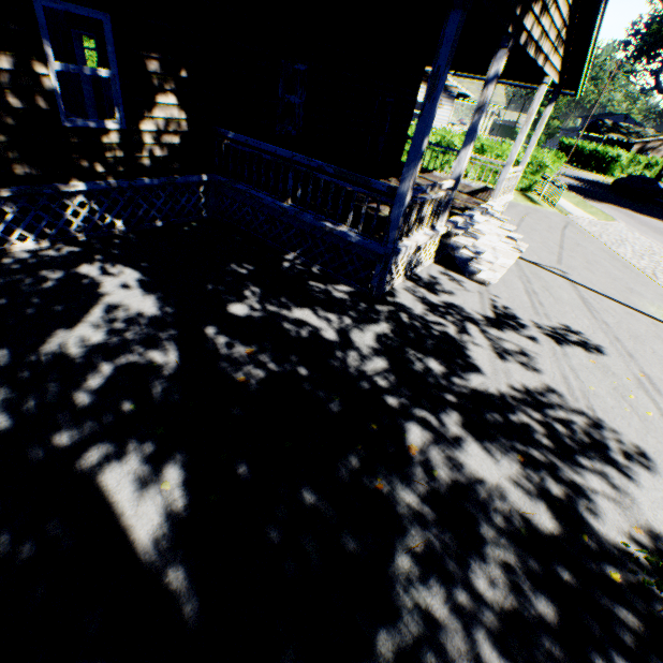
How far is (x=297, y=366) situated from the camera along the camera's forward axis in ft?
16.0

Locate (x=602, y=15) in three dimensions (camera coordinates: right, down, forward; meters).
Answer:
(6.65, -7.75, 8.56)

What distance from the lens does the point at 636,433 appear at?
5.02m

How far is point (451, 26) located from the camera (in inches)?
178

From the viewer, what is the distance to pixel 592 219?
1792 centimetres

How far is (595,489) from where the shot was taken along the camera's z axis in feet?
13.4

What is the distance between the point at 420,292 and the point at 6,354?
688cm

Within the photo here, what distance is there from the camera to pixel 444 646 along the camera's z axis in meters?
2.61

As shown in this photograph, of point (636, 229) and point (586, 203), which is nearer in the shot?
point (636, 229)

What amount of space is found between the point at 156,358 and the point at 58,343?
4.05ft

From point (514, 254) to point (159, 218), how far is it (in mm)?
9723

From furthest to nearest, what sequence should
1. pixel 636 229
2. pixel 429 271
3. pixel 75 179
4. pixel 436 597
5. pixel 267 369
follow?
pixel 636 229, pixel 429 271, pixel 75 179, pixel 267 369, pixel 436 597

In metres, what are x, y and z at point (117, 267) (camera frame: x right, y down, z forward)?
(-3.84, -1.14, 6.13)

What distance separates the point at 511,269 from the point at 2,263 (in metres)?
11.3

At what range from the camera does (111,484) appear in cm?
312

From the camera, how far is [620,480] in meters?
4.26

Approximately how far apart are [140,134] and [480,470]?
8108 millimetres

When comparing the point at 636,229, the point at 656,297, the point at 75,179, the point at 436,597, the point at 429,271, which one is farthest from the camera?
the point at 636,229

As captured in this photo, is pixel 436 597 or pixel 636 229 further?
pixel 636 229

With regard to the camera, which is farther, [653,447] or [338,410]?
[653,447]

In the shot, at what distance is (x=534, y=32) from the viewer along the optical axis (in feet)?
22.8

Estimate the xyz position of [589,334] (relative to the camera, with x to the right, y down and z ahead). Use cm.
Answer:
(550, 6, 737)

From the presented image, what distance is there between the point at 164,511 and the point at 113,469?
2.27ft
